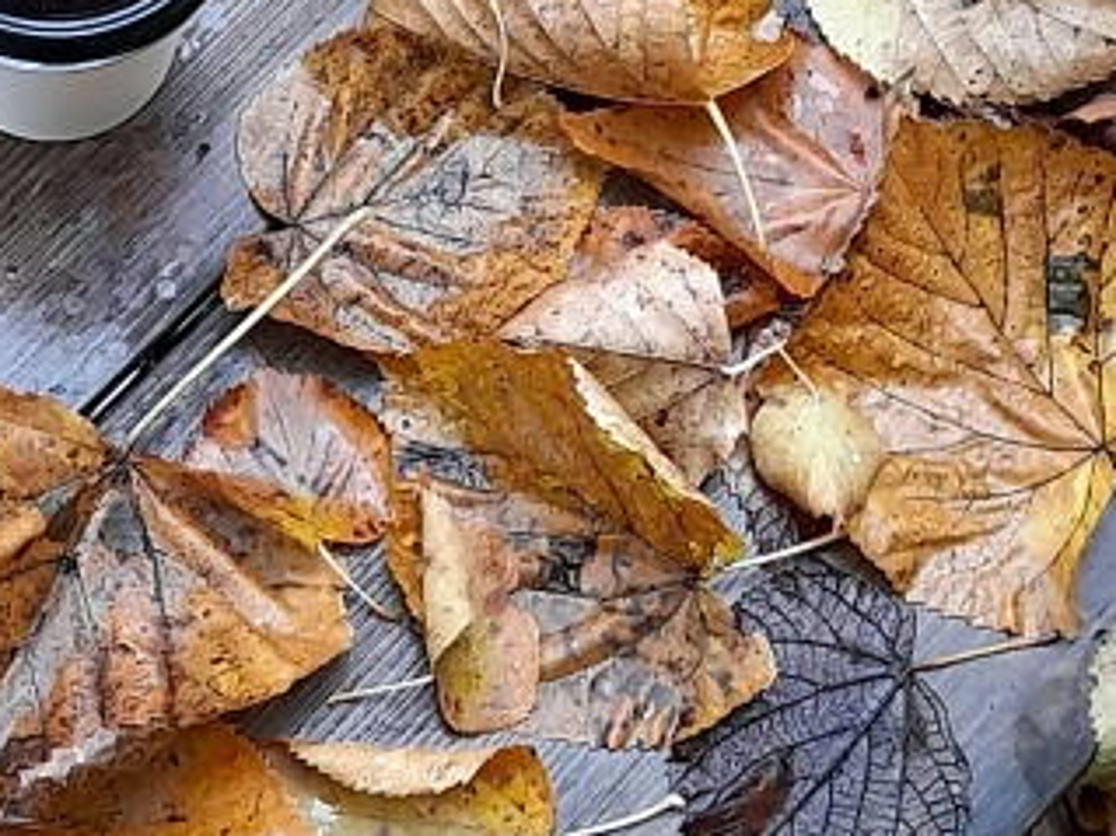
From the lens, the leaf stem at x=243, y=330 is about 86.1 cm away.
The decaying leaf with holes at x=19, y=669 appears at a camera distance of 81.5 cm.
